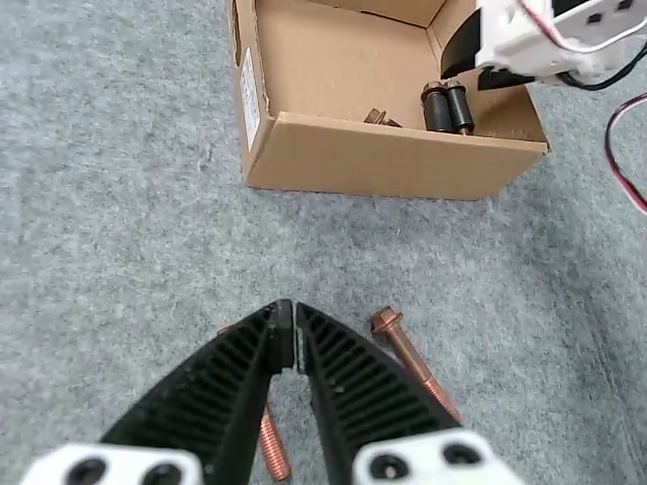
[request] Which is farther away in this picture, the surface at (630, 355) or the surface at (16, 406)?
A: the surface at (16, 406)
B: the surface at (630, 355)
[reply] B
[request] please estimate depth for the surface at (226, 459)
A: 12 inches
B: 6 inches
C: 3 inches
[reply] C
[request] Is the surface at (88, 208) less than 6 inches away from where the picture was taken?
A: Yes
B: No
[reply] B
